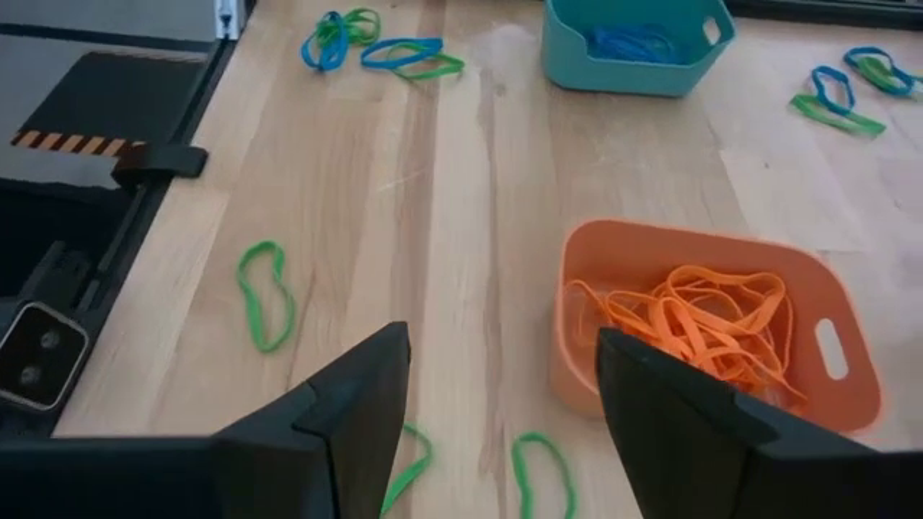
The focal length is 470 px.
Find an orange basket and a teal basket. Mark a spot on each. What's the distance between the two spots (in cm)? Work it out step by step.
Orange basket: at (623, 254), depth: about 27.4 cm
Teal basket: at (579, 71), depth: about 39.0 cm
Gap across the image: about 15.5 cm
Depth gap = 39.0 - 27.4 = 11.6 cm
Distance = sqrt(gap across the image^2 + depth gap^2) = sqrt(15.5^2 + 11.6^2) = 19.4 cm
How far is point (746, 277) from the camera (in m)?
0.269
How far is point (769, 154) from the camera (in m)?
0.386
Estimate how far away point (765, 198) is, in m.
0.359
